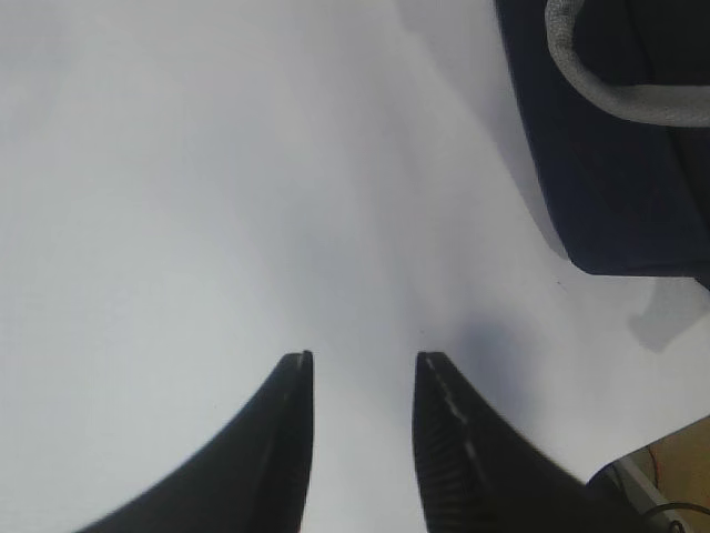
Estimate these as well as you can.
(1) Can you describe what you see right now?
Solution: I see a mostly bare, pale surface with a dark, fabric-like object with a grey cord or strap at the top right, and two dark gripper fingers at the bottom.
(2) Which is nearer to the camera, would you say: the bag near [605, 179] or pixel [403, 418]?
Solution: The bag near [605, 179]
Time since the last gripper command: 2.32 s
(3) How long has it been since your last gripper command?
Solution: It has been 2.32 seconds since my last gripper command.
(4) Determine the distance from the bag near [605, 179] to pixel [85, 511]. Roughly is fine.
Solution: 0.35 meters
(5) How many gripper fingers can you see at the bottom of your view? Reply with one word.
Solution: Two
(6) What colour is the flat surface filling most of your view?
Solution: White or pale grey
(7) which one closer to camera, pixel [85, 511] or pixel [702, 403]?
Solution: Pixel [85, 511]
